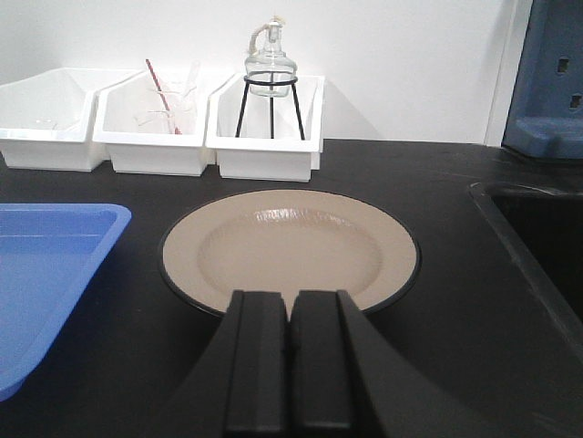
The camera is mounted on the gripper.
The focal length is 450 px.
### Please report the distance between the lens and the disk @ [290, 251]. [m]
0.427 m or so.

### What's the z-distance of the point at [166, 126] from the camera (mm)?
Somewhere near 746 mm.

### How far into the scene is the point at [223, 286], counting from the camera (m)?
The point at [223, 286] sits about 0.374 m away.

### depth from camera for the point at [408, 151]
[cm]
Depth: 76.3 cm.

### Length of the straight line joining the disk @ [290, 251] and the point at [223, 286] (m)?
It comes to 0.080 m.

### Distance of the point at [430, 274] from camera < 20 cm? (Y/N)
N.

